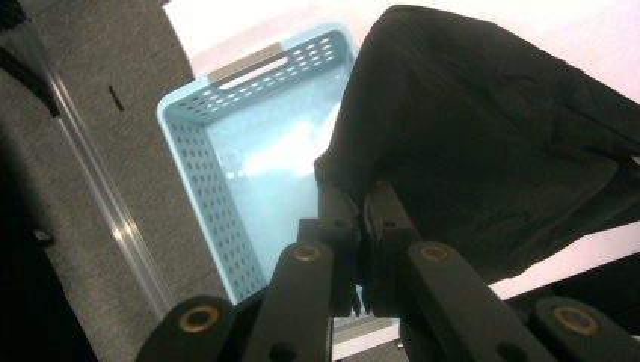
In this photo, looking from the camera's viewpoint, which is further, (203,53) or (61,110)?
(61,110)

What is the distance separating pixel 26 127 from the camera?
3.654ft

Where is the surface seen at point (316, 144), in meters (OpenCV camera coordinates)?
(-0.003, -0.044, 0.395)

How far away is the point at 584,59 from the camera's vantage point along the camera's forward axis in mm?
367

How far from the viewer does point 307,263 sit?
6.9 cm

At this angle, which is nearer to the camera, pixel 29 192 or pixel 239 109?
pixel 239 109

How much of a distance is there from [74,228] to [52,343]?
1.245ft

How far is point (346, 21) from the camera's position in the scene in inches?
15.23

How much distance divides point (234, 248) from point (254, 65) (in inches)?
7.74

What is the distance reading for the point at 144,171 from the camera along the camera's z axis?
110.4 cm

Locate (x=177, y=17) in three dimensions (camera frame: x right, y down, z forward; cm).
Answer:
(-17.5, -20.2, 40.2)

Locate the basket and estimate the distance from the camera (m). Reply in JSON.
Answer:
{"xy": [248, 151], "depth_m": 0.402}

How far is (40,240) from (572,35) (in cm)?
143.4

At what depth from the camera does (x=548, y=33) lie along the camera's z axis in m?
0.369

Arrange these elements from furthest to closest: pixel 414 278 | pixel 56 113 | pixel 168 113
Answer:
pixel 56 113, pixel 168 113, pixel 414 278

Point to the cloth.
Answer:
(483,151)

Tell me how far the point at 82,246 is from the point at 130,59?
2.172 feet

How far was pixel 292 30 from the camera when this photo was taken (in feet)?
1.287

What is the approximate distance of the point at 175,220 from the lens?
3.617ft
